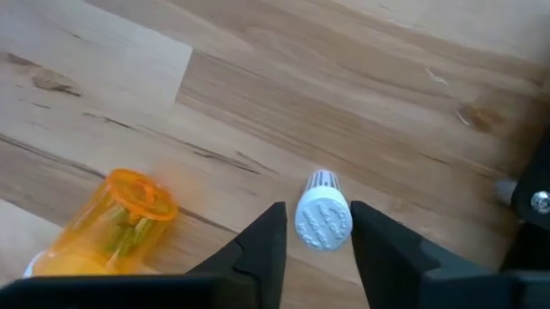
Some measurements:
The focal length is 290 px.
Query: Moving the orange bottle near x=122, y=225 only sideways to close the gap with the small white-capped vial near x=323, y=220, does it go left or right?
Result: right
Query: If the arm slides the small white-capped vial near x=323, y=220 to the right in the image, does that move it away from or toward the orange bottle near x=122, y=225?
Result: away from
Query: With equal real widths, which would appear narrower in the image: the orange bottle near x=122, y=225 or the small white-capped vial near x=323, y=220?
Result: the orange bottle
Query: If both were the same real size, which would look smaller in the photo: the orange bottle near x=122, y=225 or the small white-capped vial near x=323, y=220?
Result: the orange bottle
